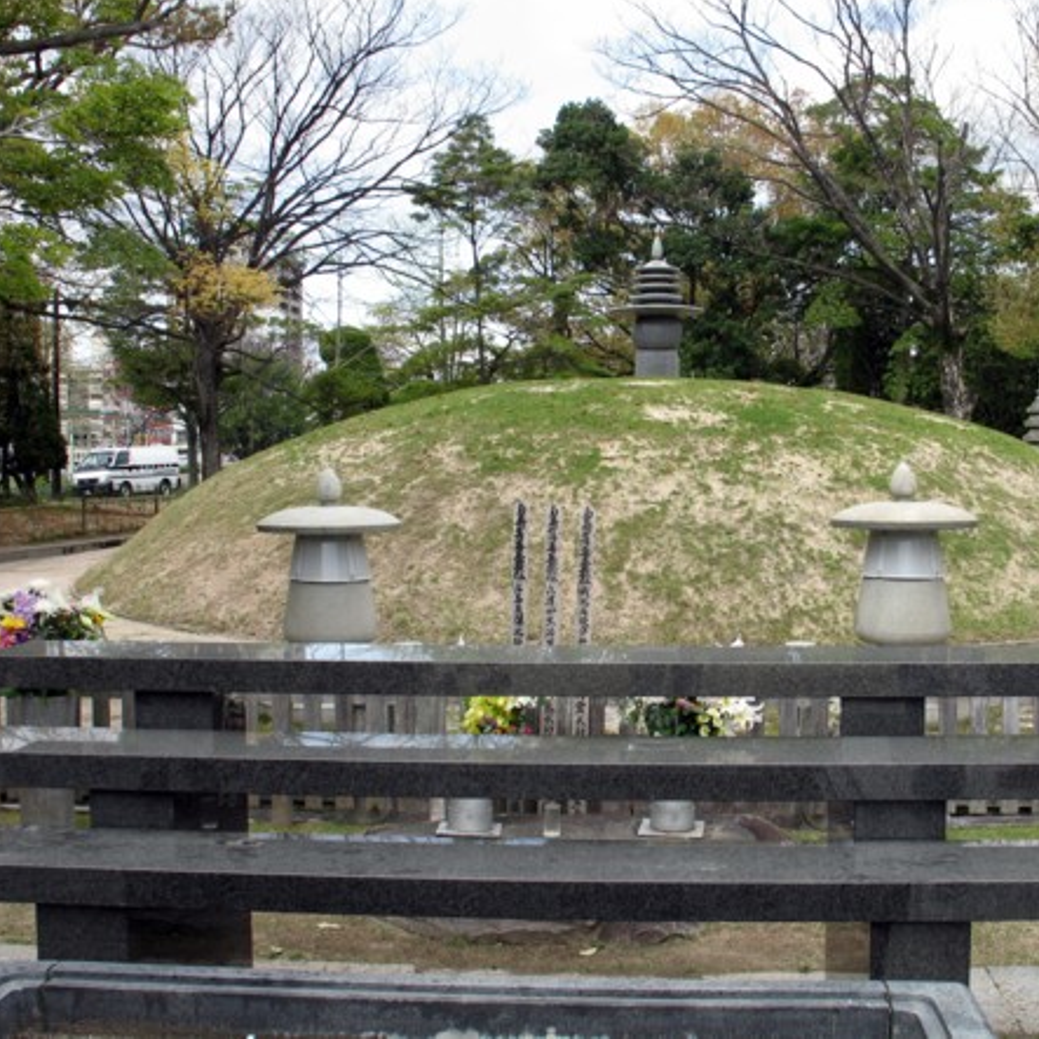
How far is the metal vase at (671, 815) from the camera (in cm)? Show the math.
Edge pixels: (648, 817), (695, 817)
Physical size ≈ 26.7 cm
Size in pixels = 695 − 648 = 47 px
Focal length ≈ 1230 px
Distance from the camera = focal length × physical size ÷ size in pixels = 1230 × 26.7 ÷ 47 = 698.7 cm
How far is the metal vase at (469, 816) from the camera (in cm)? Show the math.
Edge pixels: (444, 816), (494, 816)
Physical size ≈ 27.4 cm
Size in pixels = 494 − 444 = 50 px
Distance from the camera = focal length × physical size ÷ size in pixels = 1230 × 27.4 ÷ 50 = 674.0 cm
